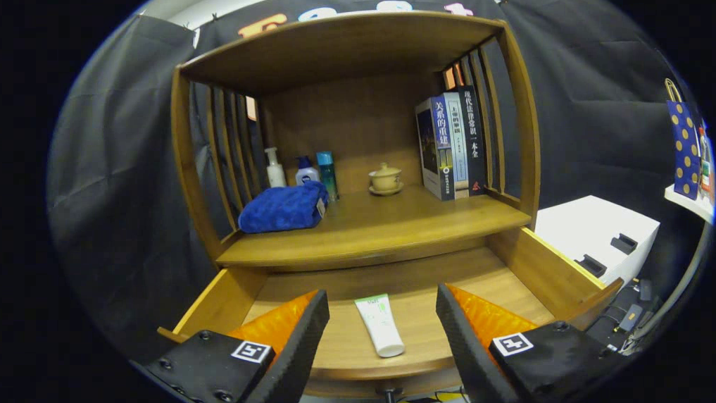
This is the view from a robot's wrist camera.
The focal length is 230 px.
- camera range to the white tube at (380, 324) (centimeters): 27.3
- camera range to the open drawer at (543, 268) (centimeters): 23.8
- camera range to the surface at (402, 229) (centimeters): 35.9
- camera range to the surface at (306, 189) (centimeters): 50.3
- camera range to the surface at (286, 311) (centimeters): 11.4
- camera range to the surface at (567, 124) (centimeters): 80.1
